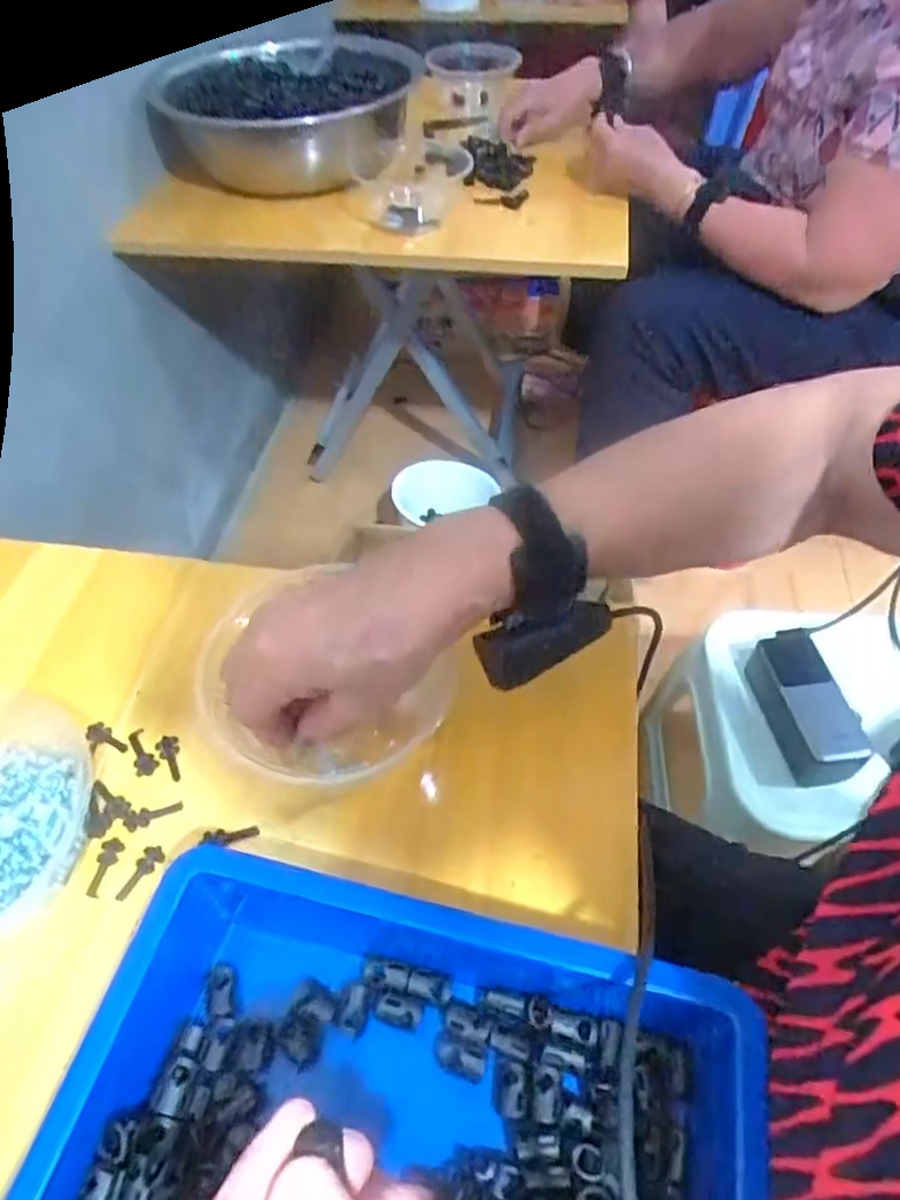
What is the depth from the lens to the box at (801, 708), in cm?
66.0
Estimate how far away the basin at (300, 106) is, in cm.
91.5
